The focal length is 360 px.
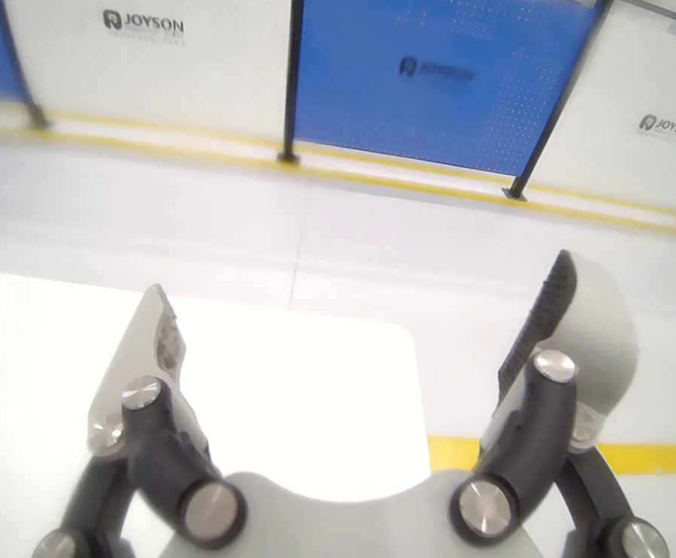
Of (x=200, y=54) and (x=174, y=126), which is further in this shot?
(x=174, y=126)

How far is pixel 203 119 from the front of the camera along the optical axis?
6.684ft

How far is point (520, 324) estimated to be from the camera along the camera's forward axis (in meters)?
1.396

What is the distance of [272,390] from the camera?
15.87 inches

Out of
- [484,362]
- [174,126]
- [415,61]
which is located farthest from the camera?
[174,126]

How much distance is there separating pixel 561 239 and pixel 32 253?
7.919 feet

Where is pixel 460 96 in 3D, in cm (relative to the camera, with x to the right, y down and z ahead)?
(64.8, -97.8, 185.9)

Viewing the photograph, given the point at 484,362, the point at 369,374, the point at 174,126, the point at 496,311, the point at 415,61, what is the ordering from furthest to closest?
the point at 174,126
the point at 415,61
the point at 496,311
the point at 484,362
the point at 369,374

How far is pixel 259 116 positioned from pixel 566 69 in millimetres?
1663

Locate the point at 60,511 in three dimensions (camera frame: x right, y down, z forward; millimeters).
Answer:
(-233, 195, 302)

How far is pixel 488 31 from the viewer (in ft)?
5.411

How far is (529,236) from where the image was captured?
1.847 m

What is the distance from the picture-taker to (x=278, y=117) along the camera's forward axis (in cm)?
199.8

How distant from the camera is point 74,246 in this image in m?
1.421

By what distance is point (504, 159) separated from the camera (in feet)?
6.841

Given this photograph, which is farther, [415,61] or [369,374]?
[415,61]

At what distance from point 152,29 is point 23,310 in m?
1.882

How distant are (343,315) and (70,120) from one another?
2.015 metres

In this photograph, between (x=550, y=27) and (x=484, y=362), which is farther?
(x=550, y=27)

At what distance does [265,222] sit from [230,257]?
267mm

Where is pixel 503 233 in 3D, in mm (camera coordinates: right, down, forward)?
(857, -230, 1825)

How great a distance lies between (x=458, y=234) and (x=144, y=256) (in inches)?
55.01

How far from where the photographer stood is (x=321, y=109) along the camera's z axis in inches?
76.66
